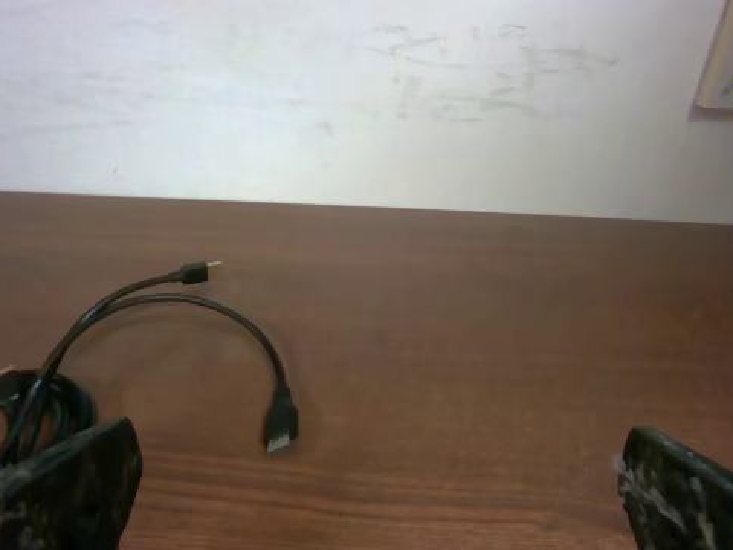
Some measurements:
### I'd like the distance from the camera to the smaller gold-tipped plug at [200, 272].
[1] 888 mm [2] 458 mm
2

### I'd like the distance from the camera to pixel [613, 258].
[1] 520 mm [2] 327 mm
1

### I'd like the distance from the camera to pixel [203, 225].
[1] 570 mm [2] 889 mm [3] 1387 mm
1

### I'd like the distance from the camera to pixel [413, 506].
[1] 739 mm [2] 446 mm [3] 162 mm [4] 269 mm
4

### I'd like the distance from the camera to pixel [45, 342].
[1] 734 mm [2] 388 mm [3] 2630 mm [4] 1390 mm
2

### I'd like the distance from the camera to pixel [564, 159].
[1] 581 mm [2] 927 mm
1

